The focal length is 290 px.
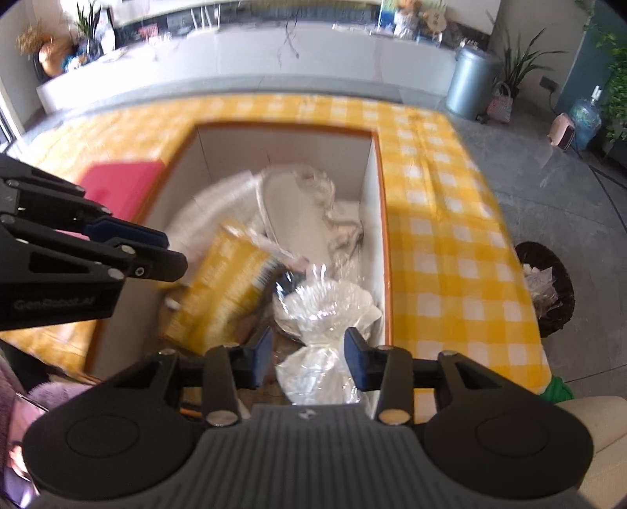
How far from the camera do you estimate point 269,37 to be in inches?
49.21

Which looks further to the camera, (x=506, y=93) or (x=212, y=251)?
(x=506, y=93)

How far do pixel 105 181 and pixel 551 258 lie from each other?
2.950ft

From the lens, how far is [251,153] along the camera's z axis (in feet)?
1.094

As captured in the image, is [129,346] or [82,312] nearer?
[82,312]

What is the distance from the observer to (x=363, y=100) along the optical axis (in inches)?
21.10

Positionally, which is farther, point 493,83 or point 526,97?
point 526,97

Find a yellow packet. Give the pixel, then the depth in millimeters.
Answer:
(223, 290), 209 millimeters

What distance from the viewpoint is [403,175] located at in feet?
1.356

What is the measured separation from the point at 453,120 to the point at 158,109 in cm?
140.1

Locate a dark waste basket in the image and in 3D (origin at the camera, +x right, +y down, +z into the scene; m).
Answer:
(549, 290), at (0.597, 0.063, 0.552)

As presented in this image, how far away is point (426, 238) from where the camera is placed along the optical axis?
35.4 cm

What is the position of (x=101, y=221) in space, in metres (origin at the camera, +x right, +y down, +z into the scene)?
(-0.117, -0.025, 0.134)

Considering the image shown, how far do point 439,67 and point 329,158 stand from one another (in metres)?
1.568

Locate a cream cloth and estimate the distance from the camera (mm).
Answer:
(298,208), 304 mm

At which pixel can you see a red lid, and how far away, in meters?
(125, 184), 0.234 meters

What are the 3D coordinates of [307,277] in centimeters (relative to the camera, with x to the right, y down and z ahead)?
(-0.2, 0.9, 22.7)

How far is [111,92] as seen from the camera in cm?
146.7

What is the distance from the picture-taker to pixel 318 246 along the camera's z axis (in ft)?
1.043

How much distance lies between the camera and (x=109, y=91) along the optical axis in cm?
145.6

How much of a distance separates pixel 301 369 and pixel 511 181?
53.04 inches
